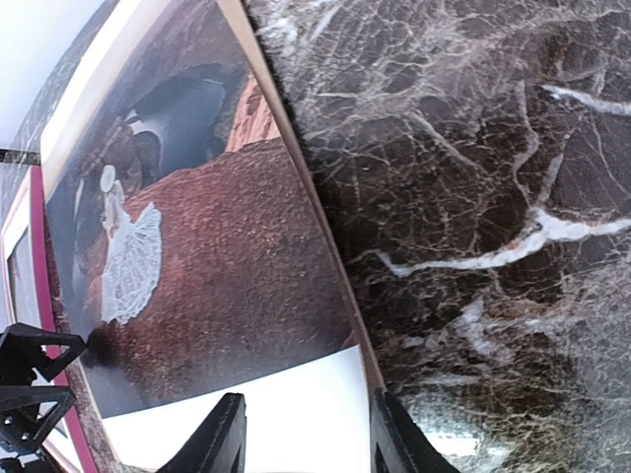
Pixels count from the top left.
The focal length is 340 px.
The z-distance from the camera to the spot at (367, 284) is 121 millimeters.
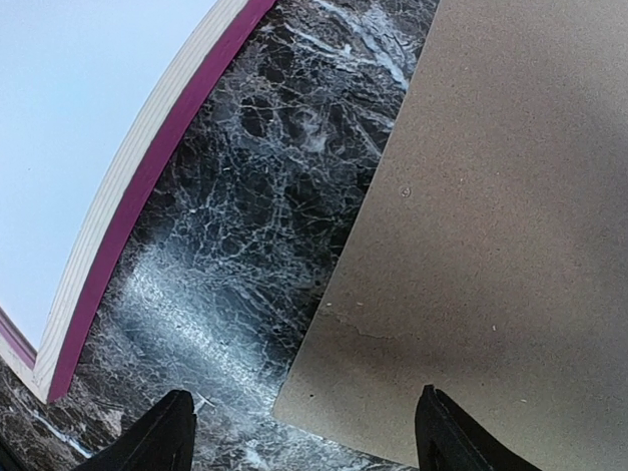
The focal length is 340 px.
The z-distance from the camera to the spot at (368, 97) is 137 millimeters.
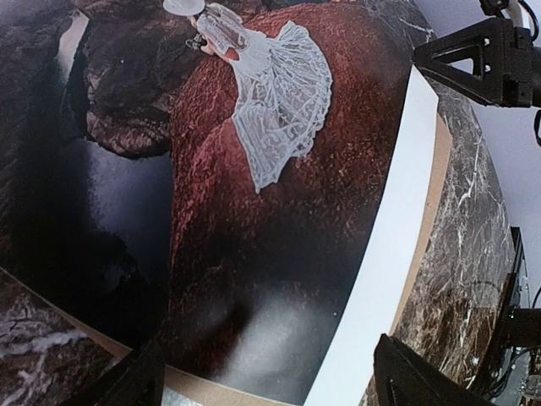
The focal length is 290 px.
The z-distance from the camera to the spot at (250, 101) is 139 millimeters.
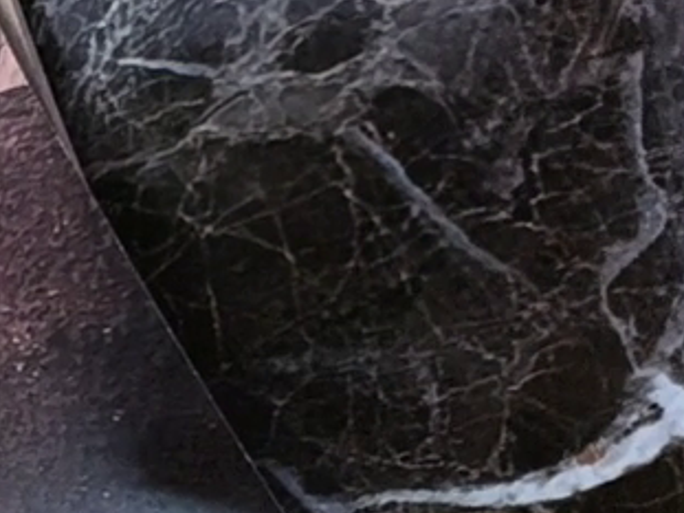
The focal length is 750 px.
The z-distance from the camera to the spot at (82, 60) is 116 millimeters.
